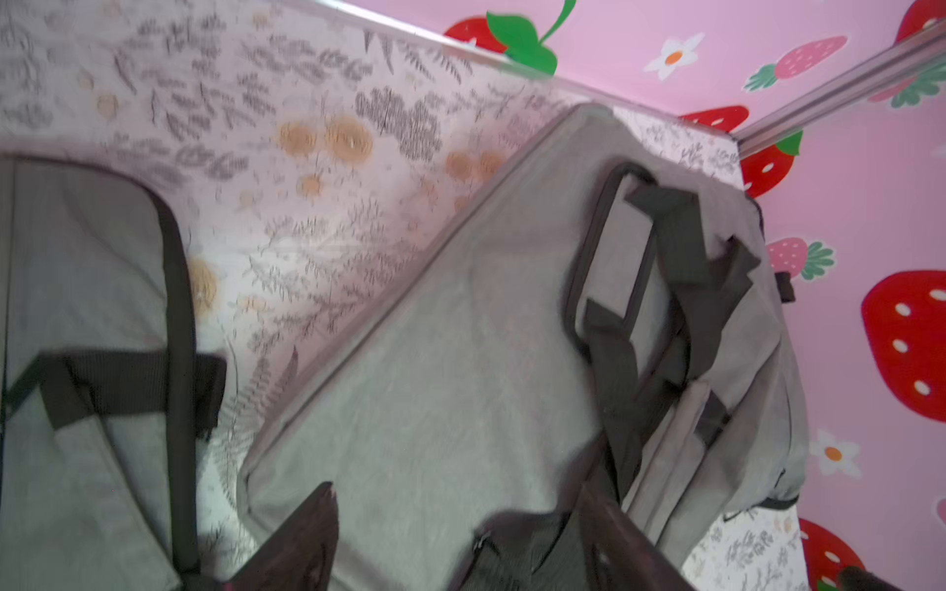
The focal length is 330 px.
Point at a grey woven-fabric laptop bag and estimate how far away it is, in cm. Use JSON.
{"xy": [573, 351], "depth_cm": 25.9}
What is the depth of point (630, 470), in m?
0.240
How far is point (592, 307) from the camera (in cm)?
25.1
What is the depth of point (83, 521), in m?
0.179
